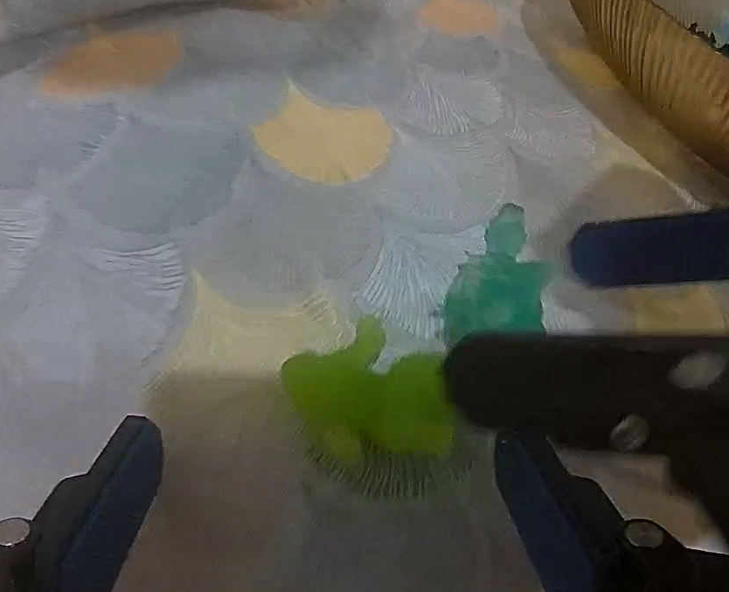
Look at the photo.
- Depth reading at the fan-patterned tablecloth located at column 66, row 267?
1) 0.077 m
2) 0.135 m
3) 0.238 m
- 2) 0.135 m
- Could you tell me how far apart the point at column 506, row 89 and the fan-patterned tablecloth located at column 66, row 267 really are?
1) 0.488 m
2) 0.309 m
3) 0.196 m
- 3) 0.196 m
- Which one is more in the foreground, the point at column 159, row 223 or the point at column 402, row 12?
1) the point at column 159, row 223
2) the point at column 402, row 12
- 1) the point at column 159, row 223
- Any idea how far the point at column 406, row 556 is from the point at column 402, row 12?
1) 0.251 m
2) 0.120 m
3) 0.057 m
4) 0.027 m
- 1) 0.251 m
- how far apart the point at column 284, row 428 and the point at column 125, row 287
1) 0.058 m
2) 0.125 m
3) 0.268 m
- 1) 0.058 m
